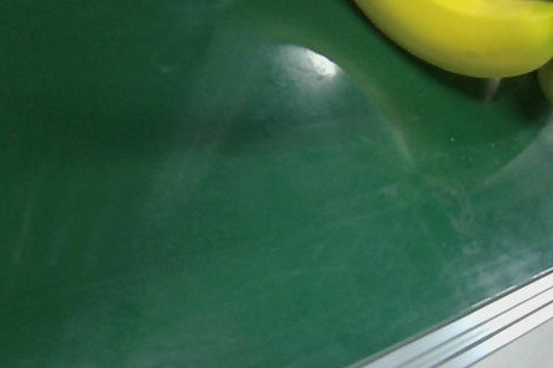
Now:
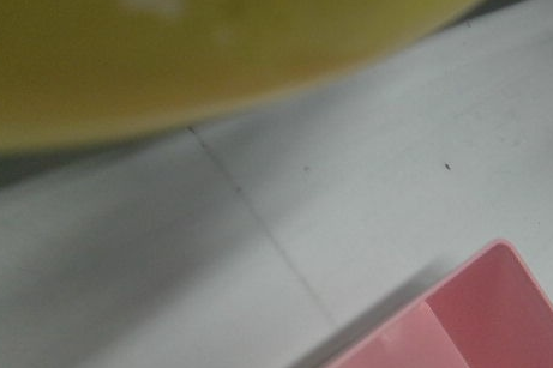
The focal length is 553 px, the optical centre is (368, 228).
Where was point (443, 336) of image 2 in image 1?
out of view
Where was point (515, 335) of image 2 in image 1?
out of view
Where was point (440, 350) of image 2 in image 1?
out of view
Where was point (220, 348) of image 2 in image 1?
out of view
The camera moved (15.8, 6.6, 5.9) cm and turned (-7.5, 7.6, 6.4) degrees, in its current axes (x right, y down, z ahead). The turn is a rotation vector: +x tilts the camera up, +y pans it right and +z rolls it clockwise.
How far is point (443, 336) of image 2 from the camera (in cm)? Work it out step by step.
Same point in image 1: out of view, so can't triangulate
Depth: about 44.9 cm
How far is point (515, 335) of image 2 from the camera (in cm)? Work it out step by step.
Same point in image 1: out of view, so can't triangulate
Depth: about 39.6 cm
